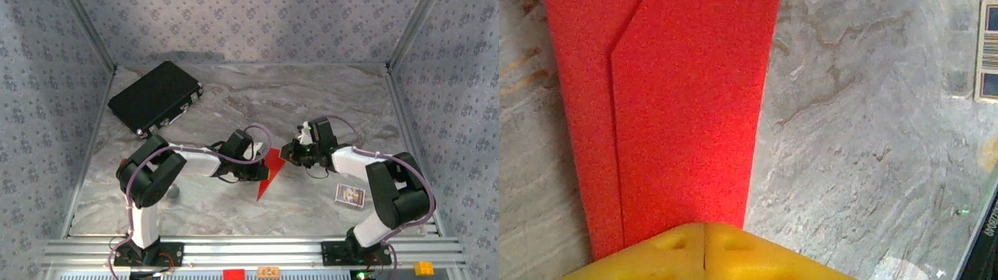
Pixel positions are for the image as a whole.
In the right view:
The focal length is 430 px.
Prompt: Find the gripper displacement, left-right and up-down in the camera view, that aligns it with the paper seen at (679, 43). I need it in inches. Round it. Digits only. Positive means right and down.
Response: 0, -2

